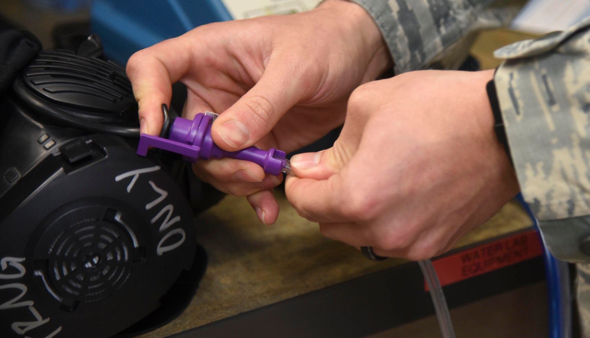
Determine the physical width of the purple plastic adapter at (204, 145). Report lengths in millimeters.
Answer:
27
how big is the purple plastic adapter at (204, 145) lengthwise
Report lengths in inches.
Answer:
3.5
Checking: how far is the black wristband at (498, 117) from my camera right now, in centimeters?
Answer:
30.3
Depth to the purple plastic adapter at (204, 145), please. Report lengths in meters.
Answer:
0.349
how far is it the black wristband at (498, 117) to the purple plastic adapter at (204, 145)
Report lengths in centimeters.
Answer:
16.5
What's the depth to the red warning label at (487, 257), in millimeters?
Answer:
440
